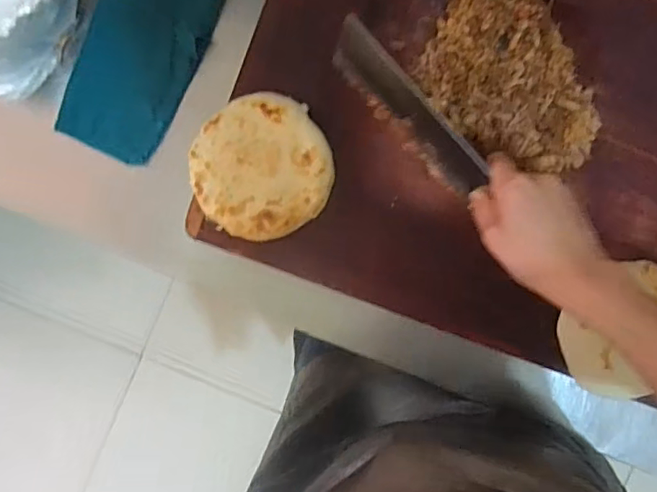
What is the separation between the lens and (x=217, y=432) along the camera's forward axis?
1.396 m

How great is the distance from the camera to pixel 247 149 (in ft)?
1.696

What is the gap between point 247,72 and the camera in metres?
0.533

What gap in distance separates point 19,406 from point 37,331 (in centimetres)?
22.6

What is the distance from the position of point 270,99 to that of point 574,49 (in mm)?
287

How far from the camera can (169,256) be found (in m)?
1.362

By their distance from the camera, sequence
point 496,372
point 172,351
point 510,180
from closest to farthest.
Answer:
point 510,180 < point 496,372 < point 172,351

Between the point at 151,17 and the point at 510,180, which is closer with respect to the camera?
the point at 510,180

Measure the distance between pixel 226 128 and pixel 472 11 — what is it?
0.241 m

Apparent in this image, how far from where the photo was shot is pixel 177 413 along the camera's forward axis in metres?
1.422

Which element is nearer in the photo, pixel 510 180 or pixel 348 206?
pixel 510 180

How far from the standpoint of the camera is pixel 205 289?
53.60 inches

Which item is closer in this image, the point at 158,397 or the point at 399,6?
the point at 399,6

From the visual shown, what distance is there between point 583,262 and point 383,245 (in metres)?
0.210

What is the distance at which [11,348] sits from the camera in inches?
59.92

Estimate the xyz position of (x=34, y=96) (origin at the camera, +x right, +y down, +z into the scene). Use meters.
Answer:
(-0.267, -0.140, 0.577)

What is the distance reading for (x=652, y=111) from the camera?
49.2 centimetres

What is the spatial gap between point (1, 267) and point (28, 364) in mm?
290

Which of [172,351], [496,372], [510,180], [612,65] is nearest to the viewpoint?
[510,180]

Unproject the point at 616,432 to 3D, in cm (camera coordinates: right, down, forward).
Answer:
(29.2, 18.8, 53.7)

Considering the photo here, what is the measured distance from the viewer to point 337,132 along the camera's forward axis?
0.531 meters

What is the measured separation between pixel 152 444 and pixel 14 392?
1.319 ft

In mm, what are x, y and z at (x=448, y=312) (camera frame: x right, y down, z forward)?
(119, 64, 538)
